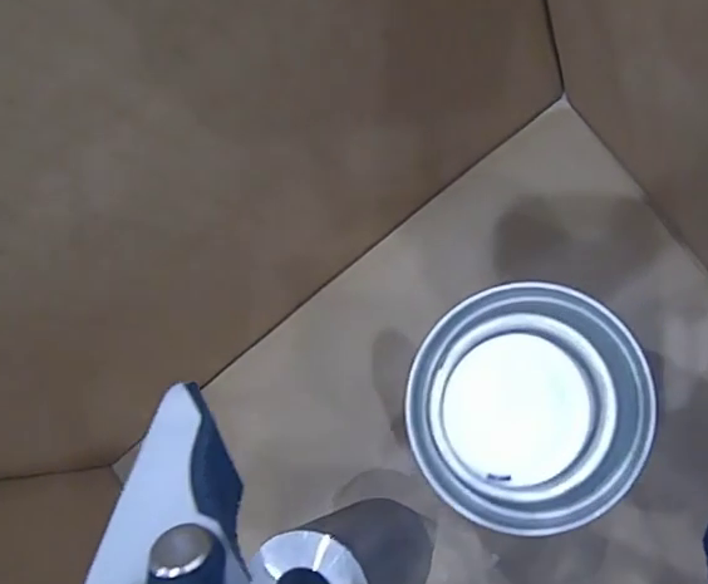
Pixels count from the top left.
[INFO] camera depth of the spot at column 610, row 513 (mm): 174
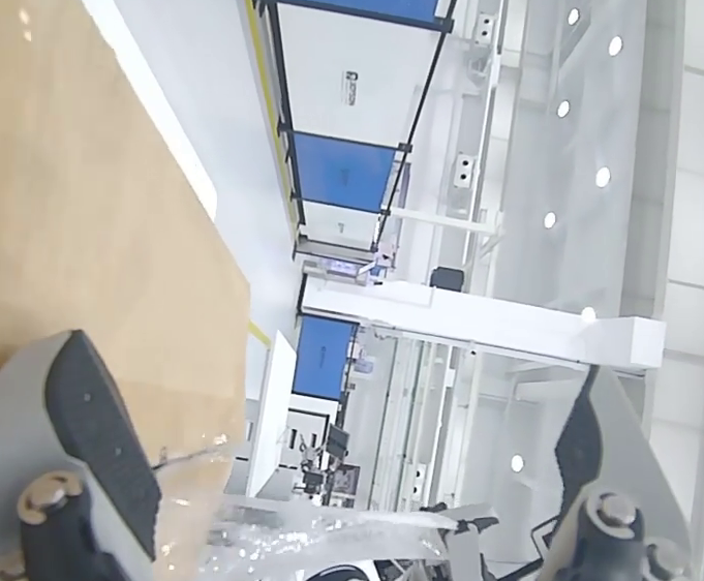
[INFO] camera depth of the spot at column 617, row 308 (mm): 8534
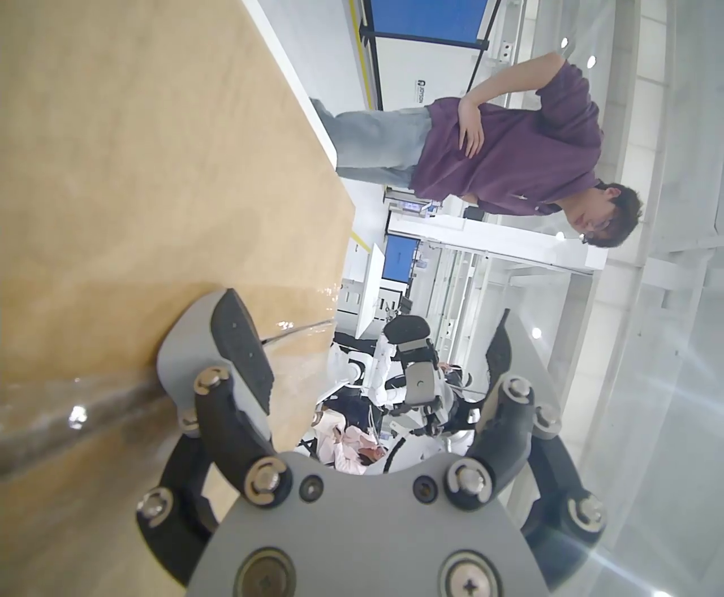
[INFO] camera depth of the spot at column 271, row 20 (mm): 1195
